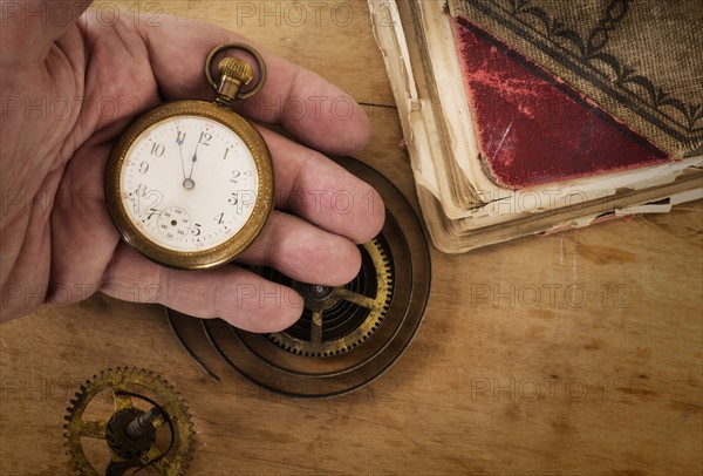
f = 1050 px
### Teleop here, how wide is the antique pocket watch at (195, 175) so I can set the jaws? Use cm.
Approx. 4.9 centimeters.

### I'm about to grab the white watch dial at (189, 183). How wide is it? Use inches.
Approx. 1.6 inches.

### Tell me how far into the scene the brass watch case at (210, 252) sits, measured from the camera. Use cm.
Approx. 31.2 centimeters.

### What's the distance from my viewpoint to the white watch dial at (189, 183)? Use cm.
Approx. 30.8 centimeters.

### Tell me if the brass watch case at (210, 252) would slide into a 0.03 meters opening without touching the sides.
No.

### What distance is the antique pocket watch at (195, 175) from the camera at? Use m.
Approx. 0.310 meters.

